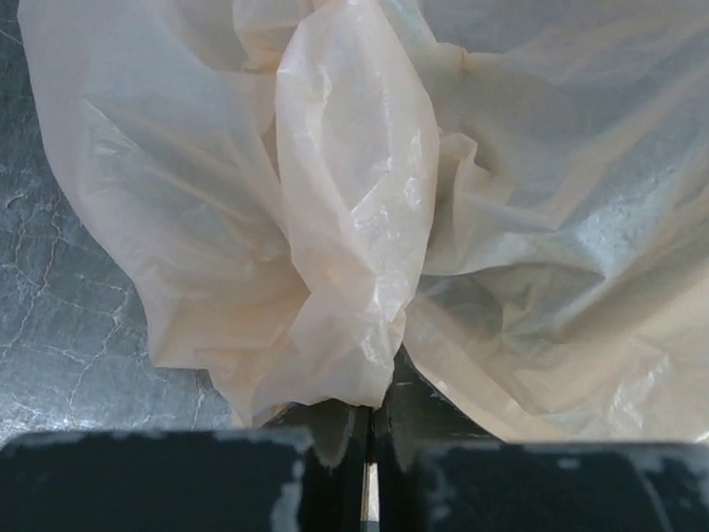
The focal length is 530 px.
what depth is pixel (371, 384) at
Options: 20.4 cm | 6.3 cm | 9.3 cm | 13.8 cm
9.3 cm
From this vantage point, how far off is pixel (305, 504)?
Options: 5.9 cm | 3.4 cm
3.4 cm
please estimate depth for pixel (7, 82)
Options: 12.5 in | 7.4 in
7.4 in
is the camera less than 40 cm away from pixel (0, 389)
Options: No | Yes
Yes
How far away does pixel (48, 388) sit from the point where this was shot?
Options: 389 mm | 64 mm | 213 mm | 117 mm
213 mm
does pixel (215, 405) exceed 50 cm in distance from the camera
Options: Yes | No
No
